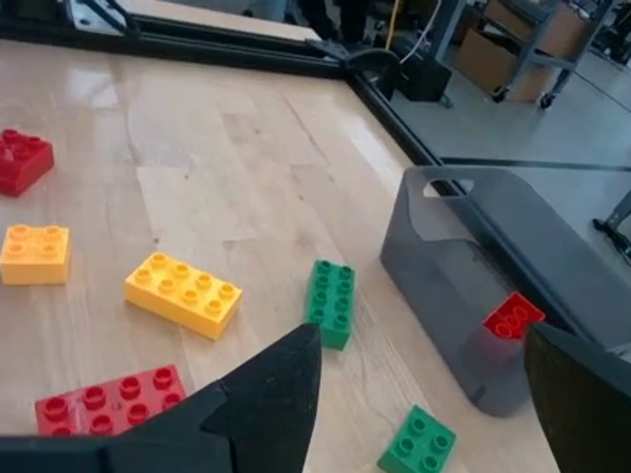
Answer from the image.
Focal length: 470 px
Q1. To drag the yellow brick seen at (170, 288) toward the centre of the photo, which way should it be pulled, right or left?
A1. right

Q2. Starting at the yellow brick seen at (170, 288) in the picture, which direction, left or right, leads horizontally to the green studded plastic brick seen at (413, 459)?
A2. right

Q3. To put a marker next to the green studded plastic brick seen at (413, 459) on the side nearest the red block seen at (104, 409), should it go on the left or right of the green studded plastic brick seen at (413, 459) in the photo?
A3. left

